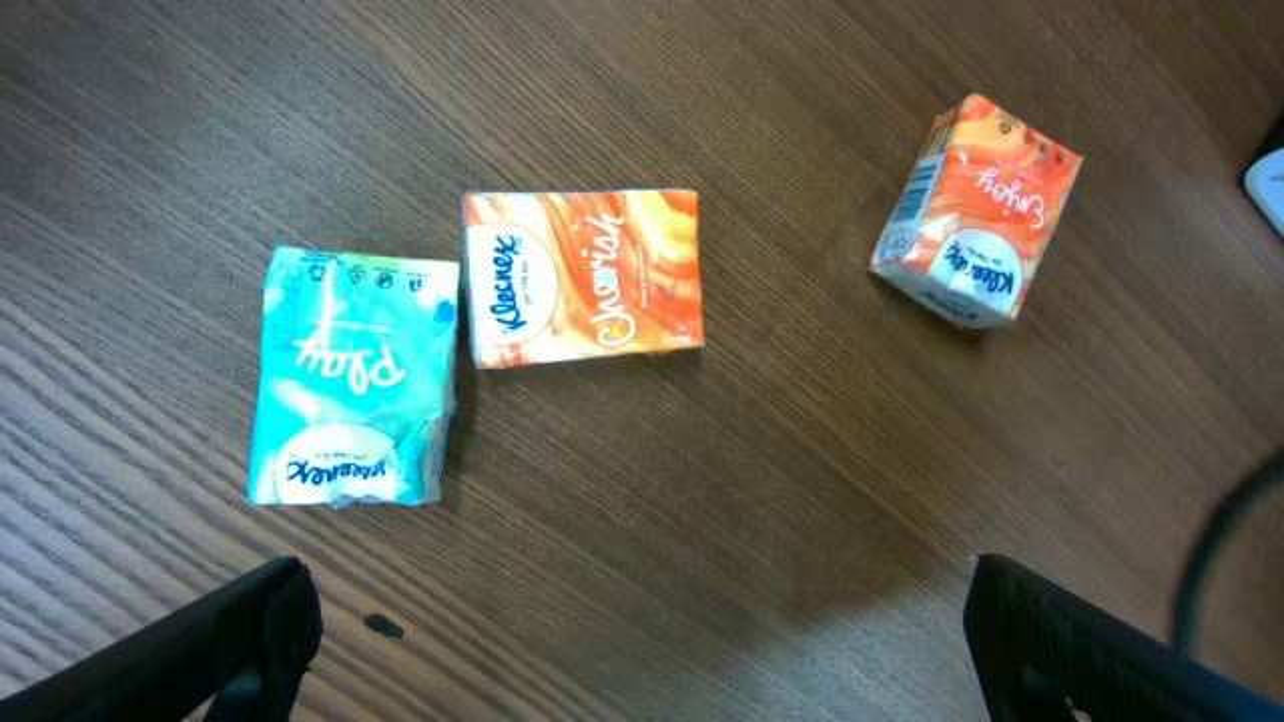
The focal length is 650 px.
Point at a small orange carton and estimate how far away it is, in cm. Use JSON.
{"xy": [992, 177], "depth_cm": 23.6}
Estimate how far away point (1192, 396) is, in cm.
30.6
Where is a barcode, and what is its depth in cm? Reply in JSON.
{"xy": [925, 173], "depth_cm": 24.5}
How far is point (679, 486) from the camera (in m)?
0.237
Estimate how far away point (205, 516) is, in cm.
19.6
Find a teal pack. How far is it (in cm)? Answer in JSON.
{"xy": [358, 309], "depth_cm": 17.3}
